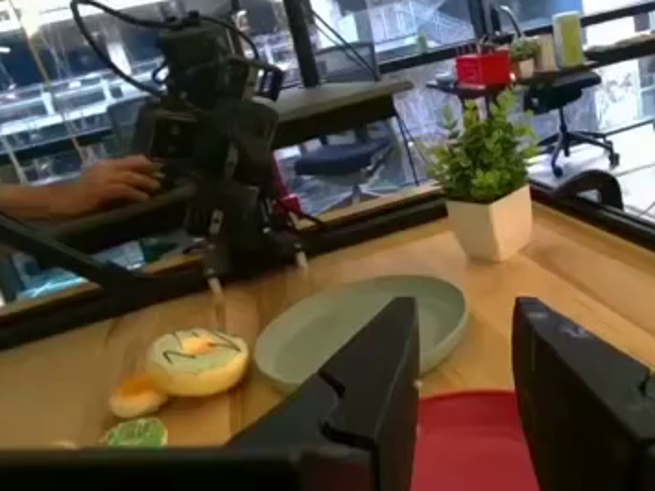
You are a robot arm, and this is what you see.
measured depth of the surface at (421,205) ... 81.3 centimeters
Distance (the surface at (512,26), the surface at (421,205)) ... 293.8 centimeters
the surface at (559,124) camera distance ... 318.0 centimeters
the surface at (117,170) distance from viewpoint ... 83.4 centimeters
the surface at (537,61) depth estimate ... 242.7 centimeters
